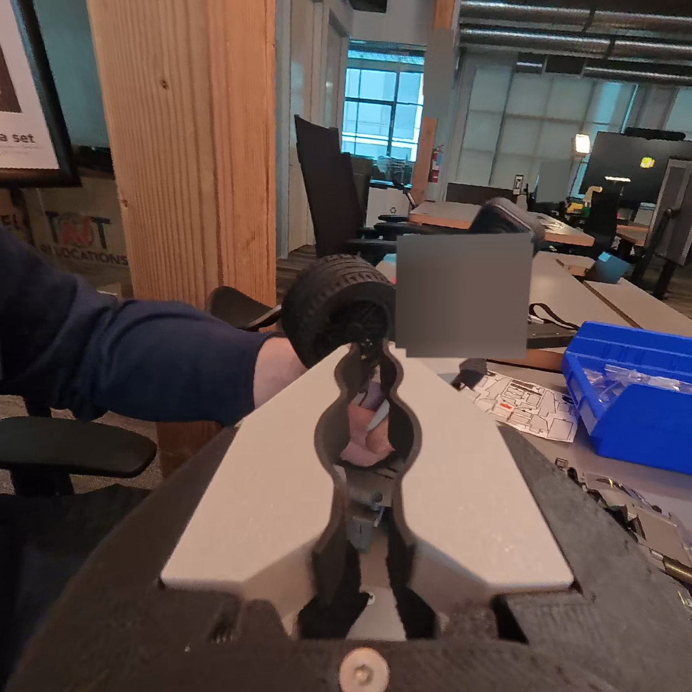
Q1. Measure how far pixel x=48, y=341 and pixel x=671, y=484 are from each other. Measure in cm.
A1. 62.7

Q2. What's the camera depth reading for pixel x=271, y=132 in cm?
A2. 70.0

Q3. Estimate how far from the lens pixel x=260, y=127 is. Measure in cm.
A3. 66.2

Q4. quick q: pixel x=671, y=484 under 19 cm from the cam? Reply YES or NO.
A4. NO

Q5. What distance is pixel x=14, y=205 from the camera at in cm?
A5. 250.4

